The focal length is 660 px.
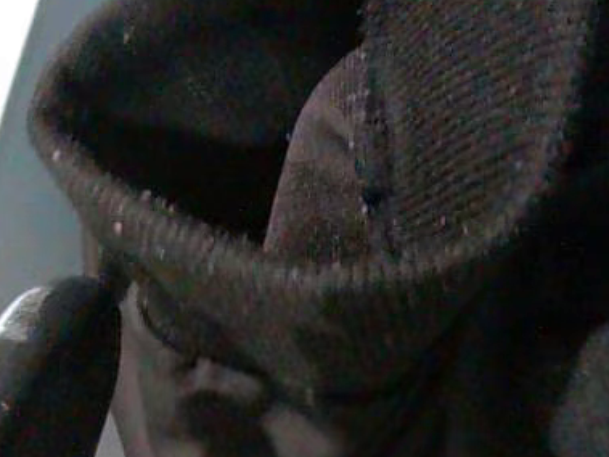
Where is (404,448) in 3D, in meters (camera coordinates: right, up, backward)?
(0.017, -0.036, -0.106)

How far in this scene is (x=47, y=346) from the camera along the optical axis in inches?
2.86

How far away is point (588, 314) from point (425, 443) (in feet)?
0.108

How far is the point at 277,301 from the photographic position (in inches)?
2.43

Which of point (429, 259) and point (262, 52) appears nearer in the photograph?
point (429, 259)

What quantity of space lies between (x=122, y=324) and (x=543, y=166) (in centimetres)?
6.6

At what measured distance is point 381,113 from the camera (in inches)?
3.23

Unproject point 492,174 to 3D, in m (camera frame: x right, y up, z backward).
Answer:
(0.019, 0.005, -0.068)

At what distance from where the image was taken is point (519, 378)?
9.8 centimetres

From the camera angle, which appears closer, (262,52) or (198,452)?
(262,52)

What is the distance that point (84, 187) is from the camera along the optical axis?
0.072 m

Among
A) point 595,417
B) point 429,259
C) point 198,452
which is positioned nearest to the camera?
point 429,259

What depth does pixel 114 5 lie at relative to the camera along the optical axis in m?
0.082

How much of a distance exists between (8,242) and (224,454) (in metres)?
0.090

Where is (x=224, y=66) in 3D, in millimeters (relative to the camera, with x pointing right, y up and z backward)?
(-11, 22, -91)

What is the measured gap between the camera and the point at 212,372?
0.105 meters

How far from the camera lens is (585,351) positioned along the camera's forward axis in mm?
86

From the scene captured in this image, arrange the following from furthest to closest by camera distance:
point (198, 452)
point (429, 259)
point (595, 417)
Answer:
point (198, 452) > point (595, 417) > point (429, 259)

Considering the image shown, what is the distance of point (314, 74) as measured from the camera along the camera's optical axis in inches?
3.87

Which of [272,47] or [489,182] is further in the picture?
[272,47]

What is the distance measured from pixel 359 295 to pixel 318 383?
0.105ft

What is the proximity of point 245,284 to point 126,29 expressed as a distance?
3.8 centimetres

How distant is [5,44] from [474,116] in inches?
5.87
